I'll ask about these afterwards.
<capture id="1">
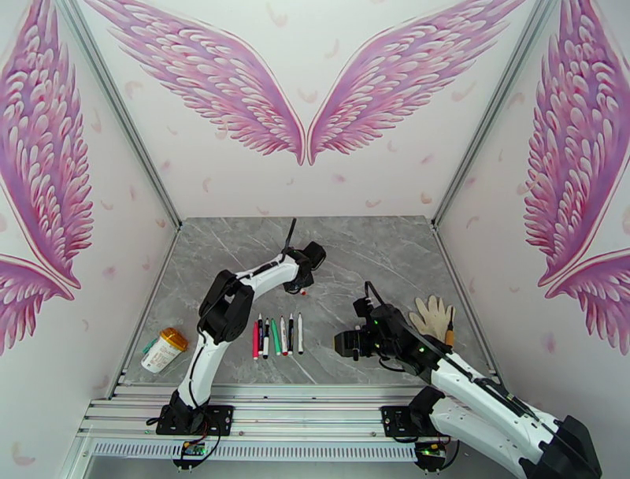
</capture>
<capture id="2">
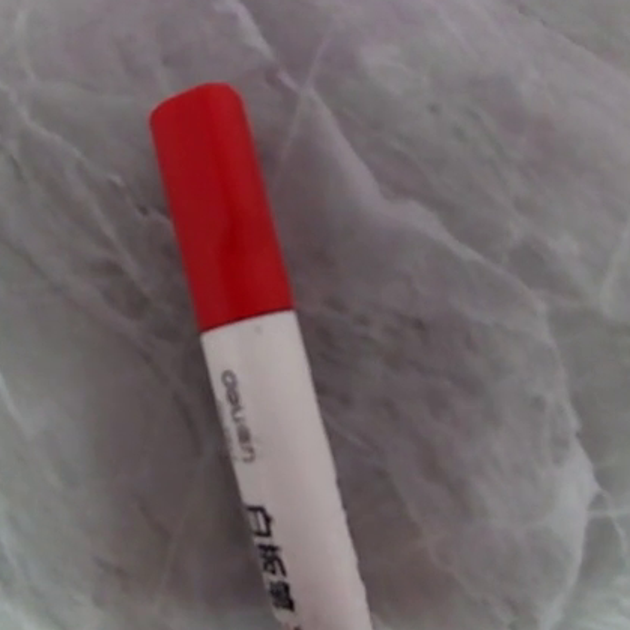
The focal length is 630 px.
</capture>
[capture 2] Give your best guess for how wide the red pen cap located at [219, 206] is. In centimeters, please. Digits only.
1.6
